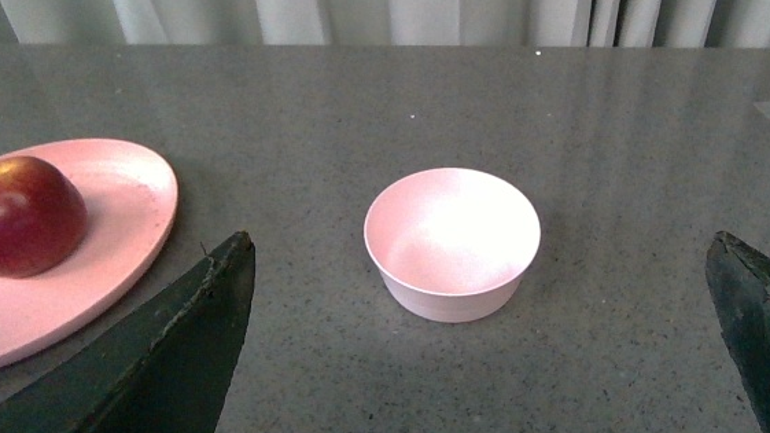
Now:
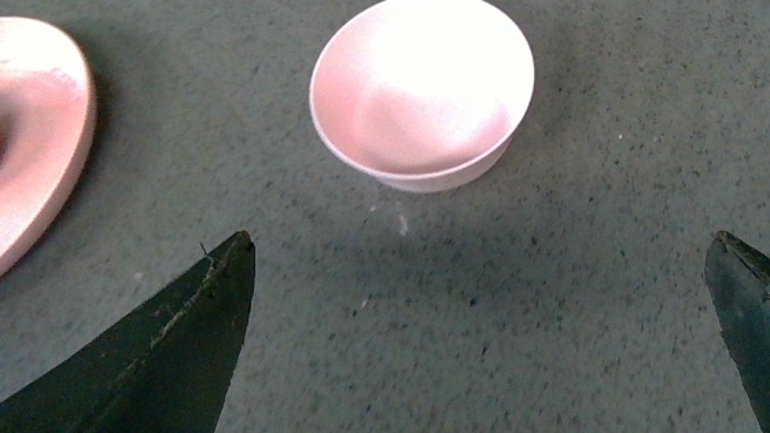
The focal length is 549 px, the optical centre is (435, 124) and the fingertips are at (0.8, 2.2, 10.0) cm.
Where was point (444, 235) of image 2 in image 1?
[454, 360]
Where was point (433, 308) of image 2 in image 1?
[440, 420]
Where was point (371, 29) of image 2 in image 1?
[417, 187]
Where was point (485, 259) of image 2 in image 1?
[488, 383]
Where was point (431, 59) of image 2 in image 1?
[457, 221]
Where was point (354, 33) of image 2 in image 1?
[404, 188]
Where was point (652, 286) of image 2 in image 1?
[630, 422]
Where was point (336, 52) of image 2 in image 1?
[388, 198]
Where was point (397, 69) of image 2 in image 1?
[429, 224]
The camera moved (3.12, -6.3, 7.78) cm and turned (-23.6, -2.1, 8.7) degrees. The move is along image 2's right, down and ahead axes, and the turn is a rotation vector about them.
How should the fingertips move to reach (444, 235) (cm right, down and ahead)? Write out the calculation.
In image 1: (454, 360)
Lens distortion: small
With the camera's turn undone = (454, 360) rotated by (23.6, 2.1, -8.7) degrees = (488, 115)
Shift in y = 115 − 235 = -120 px
Pixels from centre = 115 − 124 = -9 px
Depth = (focal length × move down − pixels from centre × move ahead) / shift = (549 × (-6.3) − (-9) × 7.78) / (-120) = (-3458.7 − (-70.02)) / (-120) = -3388.68 / (-120) = 28.2 cm
Right of the camera = (x − centre x) × depth / focal length = (444 − 435) × 28.2 / 549 = 0.5 cm
Down from the camera = (y − centre y) × depth / focal length = (235 − 124) × 28.2 / 549 = 5.7 cm
Offset = (right, down, depth) − fingertips = (0.5, 5.7, 28.2) − (0.8, 2.2, 10.0) = (-0.3, 3.5, 18.2) cm
Between the fingers? no
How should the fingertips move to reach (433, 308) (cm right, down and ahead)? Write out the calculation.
In image 1: (440, 420)
Lens distortion: small
With the camera's turn undone = (440, 420) rotated by (23.6, 2.1, -8.7) degrees = (482, 166)
Shift in y = 166 − 308 = -142 px
Pixels from centre = 166 − 124 = 42 px
Depth = (focal length × move down − pixels from centre × move ahead) / shift = (549 × (-6.3) − 42 × 7.78) / (-142) = (-3458.7 − 326.76) / (-142) = -3785.46 / (-142) = 26.7 cm
Right of the camera = (x − centre x) × depth / focal length = (433 − 435) × 26.7 / 549 = -0.1 cm
Down from the camera = (y − centre y) × depth / focal length = (308 − 124) × 26.7 / 549 = 8.9 cm
Offset = (right, down, depth) − fingertips = (-0.1, 8.9, 26.7) − (0.8, 2.2, 10.0) = (-0.9, 6.7, 16.7) cm
Between the fingers? no
